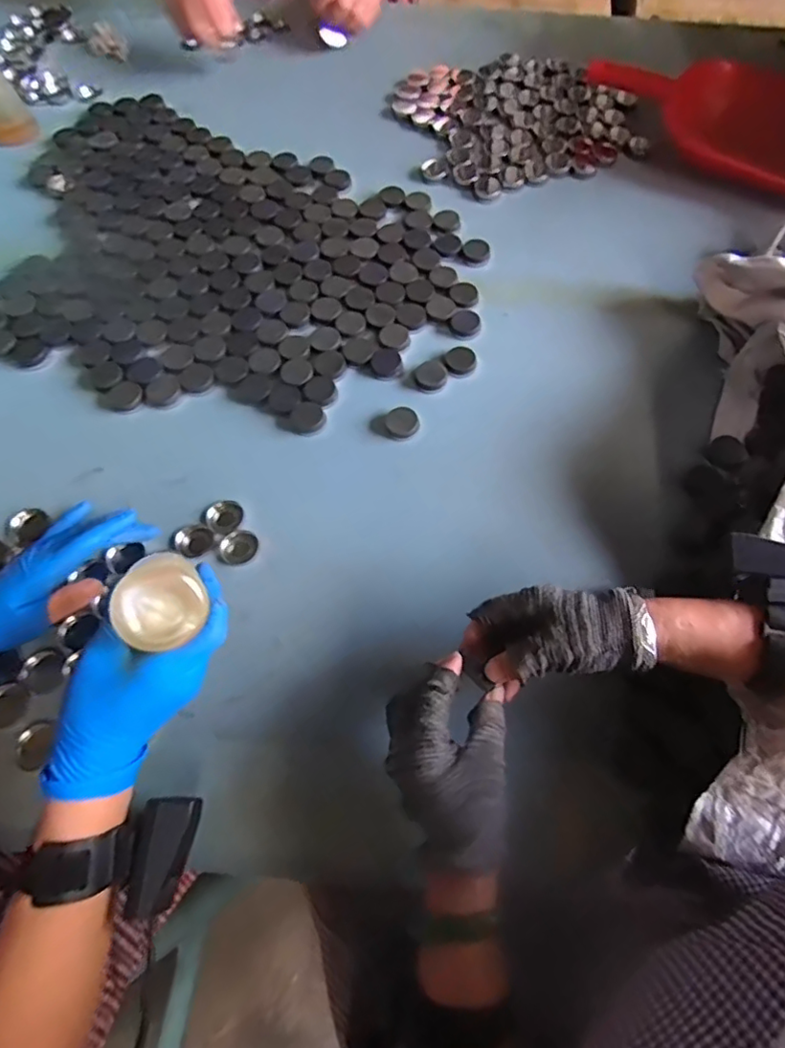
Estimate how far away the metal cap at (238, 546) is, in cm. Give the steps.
Opposite edges: (217, 548), (259, 548)
Physical size ≈ 3.9 cm
Apparent size = 259 − 217 = 42 px
Focal length ≈ 560 px
Depth = focal length × physical size ÷ apparent size = 560 × 3.9 ÷ 42 = 52.0 cm
